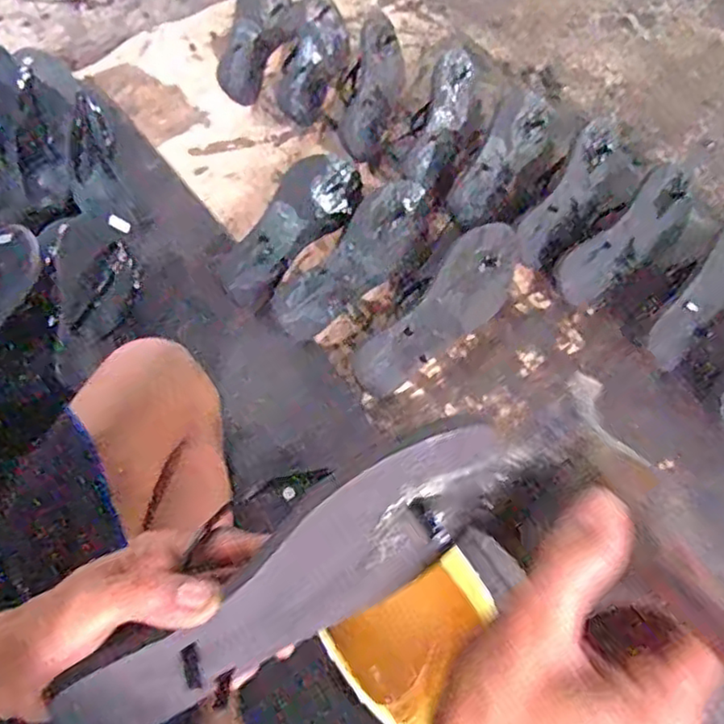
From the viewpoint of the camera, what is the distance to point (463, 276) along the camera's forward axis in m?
0.728

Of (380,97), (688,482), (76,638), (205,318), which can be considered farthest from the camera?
(380,97)

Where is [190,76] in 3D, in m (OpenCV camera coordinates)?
(-0.254, -0.422, 0.955)

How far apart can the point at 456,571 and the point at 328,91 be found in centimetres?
75.9

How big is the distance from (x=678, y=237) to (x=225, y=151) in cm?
60.1

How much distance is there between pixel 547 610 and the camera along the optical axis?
26.8cm

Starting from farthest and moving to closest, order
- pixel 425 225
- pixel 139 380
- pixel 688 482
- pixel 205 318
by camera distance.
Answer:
pixel 425 225, pixel 205 318, pixel 688 482, pixel 139 380

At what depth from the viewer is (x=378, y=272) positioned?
76.7cm

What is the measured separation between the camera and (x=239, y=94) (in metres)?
0.943

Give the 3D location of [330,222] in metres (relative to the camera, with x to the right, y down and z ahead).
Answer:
(-0.040, -0.175, 0.809)

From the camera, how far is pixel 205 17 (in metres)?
1.003

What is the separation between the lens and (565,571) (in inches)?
10.65

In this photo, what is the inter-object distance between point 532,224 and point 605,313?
13.6 centimetres

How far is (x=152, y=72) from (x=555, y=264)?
65.3cm

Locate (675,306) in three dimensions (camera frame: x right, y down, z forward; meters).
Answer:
(0.337, -0.059, 0.694)

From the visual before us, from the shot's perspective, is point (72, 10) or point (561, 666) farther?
point (72, 10)

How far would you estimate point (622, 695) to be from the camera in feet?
0.844

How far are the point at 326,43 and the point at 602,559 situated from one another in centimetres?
87.3

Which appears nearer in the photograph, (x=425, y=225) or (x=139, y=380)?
(x=139, y=380)

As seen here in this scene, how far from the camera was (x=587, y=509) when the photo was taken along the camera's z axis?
0.275 metres

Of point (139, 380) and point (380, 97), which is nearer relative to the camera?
point (139, 380)

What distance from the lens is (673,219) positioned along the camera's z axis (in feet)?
2.585

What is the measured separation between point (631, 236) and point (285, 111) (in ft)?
1.627
